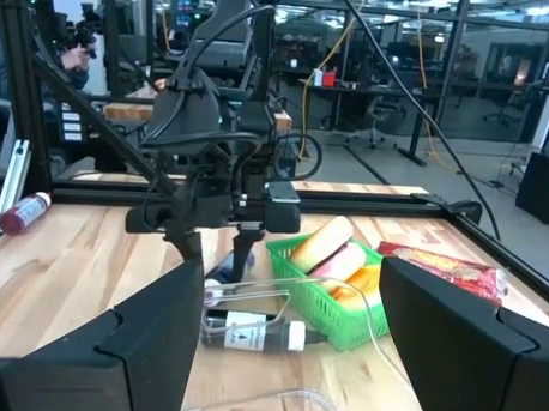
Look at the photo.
the basket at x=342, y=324 forward separation from the gripper tips along the approach axis: 8 inches
the white cap at x=296, y=336 forward separation from the gripper tips along the approach axis: 8 inches
the basket left-right relation to gripper: right
Camera frame vertical offset sign from the tool axis for the white cap at x=296, y=336: down
the basket vertical alignment error from the gripper's centerline, hand camera: down 7 inches
